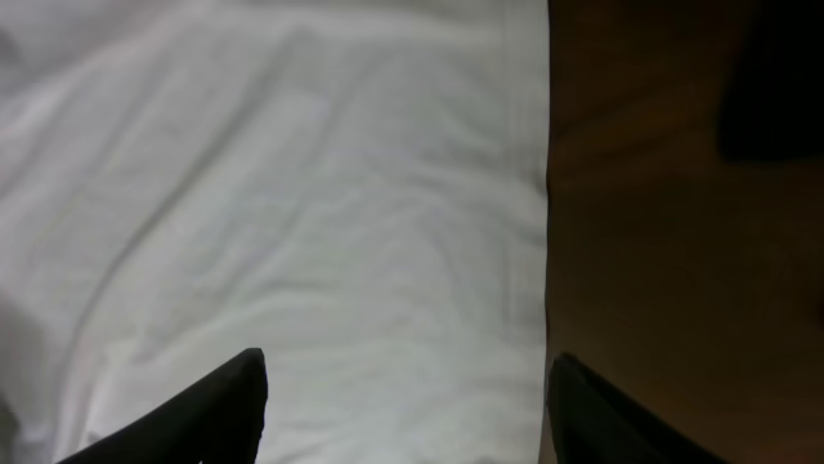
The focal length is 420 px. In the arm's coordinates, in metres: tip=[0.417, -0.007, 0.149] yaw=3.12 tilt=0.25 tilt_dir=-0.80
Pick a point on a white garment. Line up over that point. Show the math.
White garment: at (273, 155)
Spot straight below the gripper: (458, 222)
Gap right in the picture ≈ -0.114 m
Gap up in the picture ≈ 0.038 m
Picture right, in the arm's axes = (cos(yaw), sin(yaw)) = (cos(3.12), sin(3.12)) = (-1.000, 0.022)
Picture up, in the arm's axes = (-sin(yaw), cos(yaw)) = (-0.022, -1.000)
Move = gap right * picture right + gap up * picture up = -0.114 * (-1.000, 0.022) + 0.038 * (-0.022, -1.000) = (0.113, -0.041) m
Target = tip + move = (0.417, -0.007) + (0.113, -0.041) = (0.530, -0.048) m
Distance to move = sqrt(0.113^2 + (-0.041)^2) = 0.120 m
Lined up already (within 0.02 m)? 0.120 >= 0.02, so no
